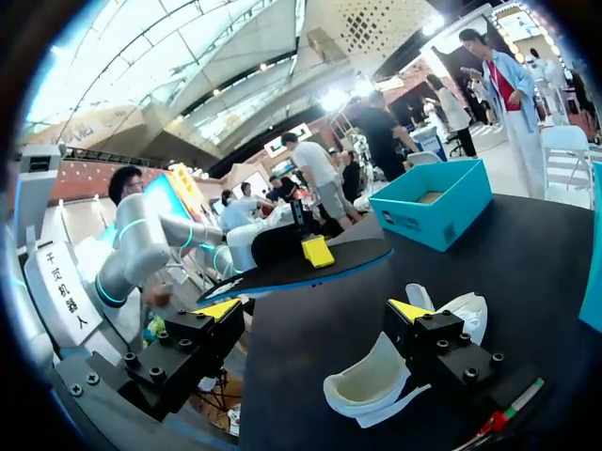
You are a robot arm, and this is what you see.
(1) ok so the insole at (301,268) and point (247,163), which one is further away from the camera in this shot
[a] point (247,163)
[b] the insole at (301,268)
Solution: a
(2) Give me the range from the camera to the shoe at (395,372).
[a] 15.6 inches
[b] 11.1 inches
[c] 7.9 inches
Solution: c
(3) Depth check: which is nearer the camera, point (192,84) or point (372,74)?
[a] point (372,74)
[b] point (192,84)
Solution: b
